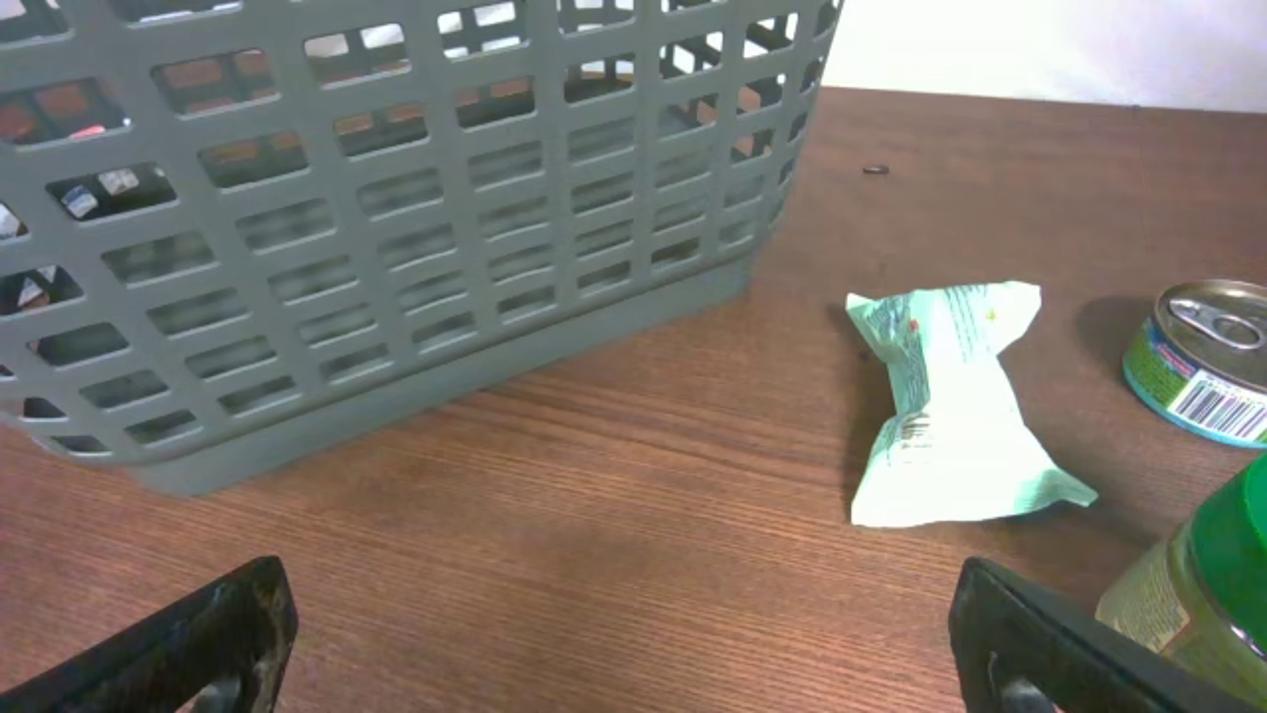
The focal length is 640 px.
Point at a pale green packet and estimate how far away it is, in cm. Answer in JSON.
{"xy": [951, 408], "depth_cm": 23.8}
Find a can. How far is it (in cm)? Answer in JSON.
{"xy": [1204, 357], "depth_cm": 26.7}
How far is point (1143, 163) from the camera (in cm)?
44.1
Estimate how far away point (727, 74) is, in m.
0.24
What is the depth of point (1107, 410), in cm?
28.8
